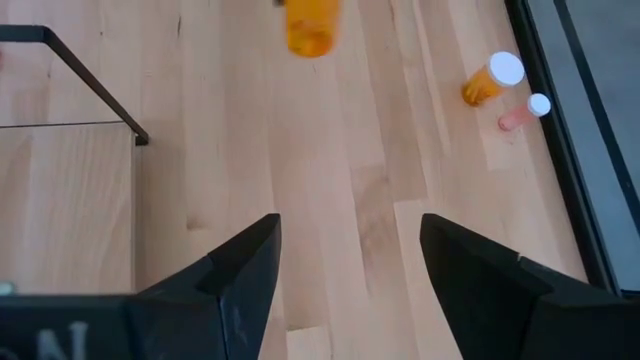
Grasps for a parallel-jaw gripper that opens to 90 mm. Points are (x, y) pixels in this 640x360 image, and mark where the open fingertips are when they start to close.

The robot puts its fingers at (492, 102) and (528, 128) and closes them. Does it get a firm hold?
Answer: No

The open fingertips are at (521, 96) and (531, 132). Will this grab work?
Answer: Yes

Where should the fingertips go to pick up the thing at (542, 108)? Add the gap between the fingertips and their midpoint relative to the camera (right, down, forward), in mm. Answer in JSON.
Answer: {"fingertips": [[511, 99], [532, 129]], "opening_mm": 47, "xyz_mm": [260, -83, 414]}

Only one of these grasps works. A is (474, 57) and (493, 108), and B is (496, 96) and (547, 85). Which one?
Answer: A

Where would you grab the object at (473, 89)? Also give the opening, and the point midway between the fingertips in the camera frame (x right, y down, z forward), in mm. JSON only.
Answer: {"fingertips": [[473, 61], [507, 100]], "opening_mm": 66, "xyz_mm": [219, -126, 413]}

